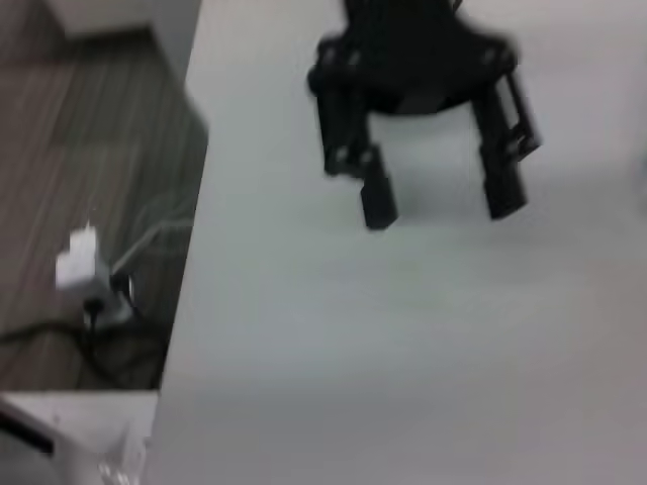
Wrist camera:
Question: Does the surface at (122, 196) or the surface at (48, 370) sit farther from the camera? Reply in plain English.
Answer: Out of the surface at (122, 196) and the surface at (48, 370), the one further from the camera is the surface at (122, 196).

Question: How far off is the surface at (44, 172) from whoever took this picture? Reply in plain English.
Answer: The photo places the surface at (44, 172) at a depth of 1.404 meters.

Question: Which object lies further away from the lens, the surface at (583, 259) or the surface at (504, 151)? Reply in plain English.
Answer: Of the surface at (583, 259) and the surface at (504, 151), the one sitting further away is the surface at (583, 259).

Question: The surface at (583, 259) is how far from the surface at (122, 196)? Reply in plain English.
Answer: Between the surface at (122, 196) and the surface at (583, 259), the distance is 1.173 meters.

Question: Estimate depth: the surface at (521, 341). Reply in plain English.
Answer: The surface at (521, 341) lies at roughly 0.303 meters from the camera.

Question: More than 0.15 meters between the camera and the surface at (477, 259)? True or false?
Answer: true

Question: How much distance lies between the surface at (504, 151) and the surface at (48, 370), point to point? Reply in plain English.
Answer: Measured point to point, the surface at (504, 151) and the surface at (48, 370) are 1.063 meters apart.

